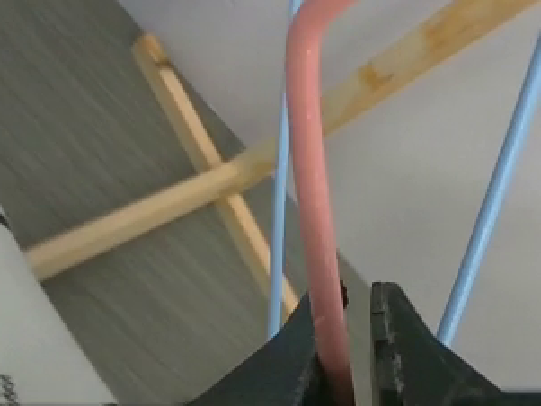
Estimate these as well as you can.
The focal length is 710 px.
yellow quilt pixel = can't see any yellow quilt
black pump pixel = not in view
depth of the pale wooden slats seen at 426,65 (cm) = 38.0
